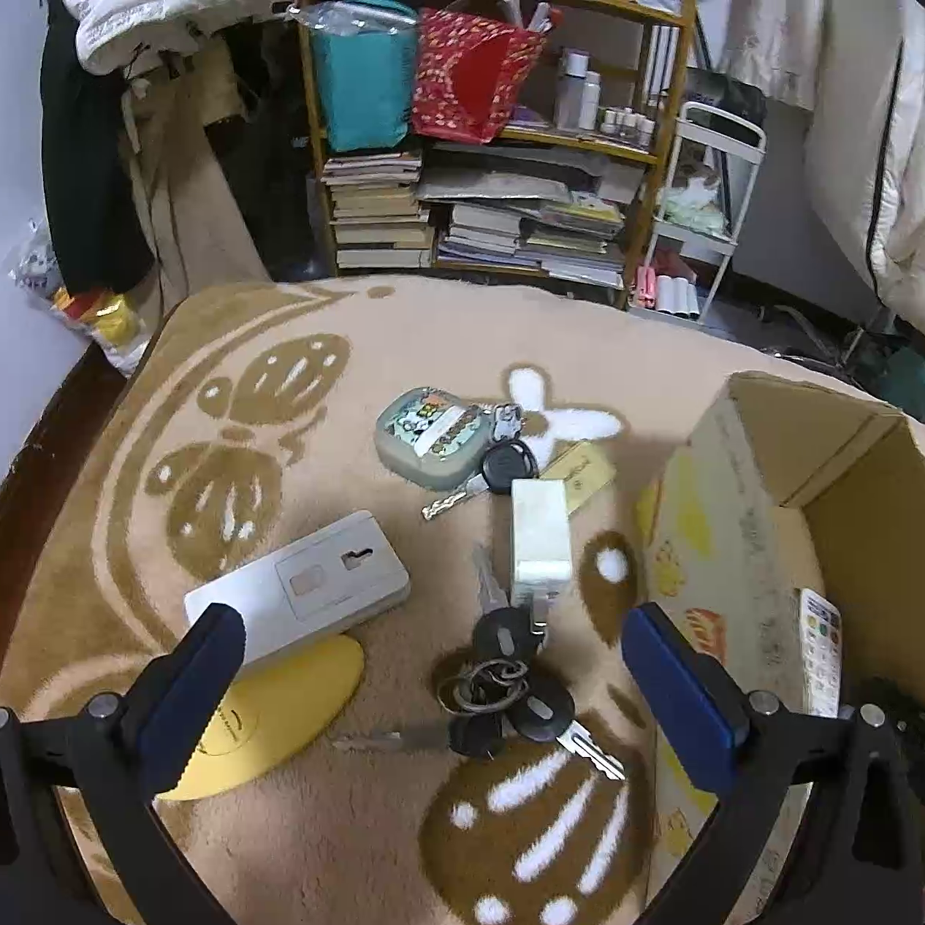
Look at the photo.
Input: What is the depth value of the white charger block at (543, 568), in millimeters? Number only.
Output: 178
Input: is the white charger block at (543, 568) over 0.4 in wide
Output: Yes
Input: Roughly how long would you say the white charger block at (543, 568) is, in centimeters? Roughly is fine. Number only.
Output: 5
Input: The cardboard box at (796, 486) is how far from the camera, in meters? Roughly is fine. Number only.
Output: 0.21
